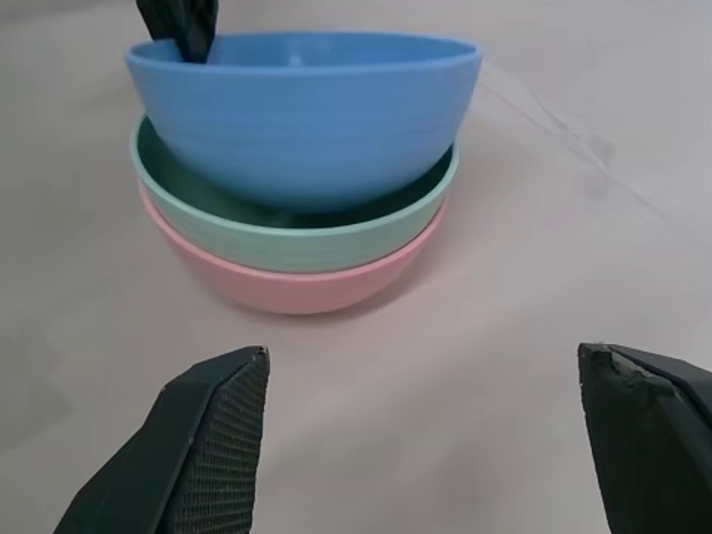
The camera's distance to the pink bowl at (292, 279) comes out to 226mm.
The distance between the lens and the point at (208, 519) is 68mm.
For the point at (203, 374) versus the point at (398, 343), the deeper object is the point at (398, 343).
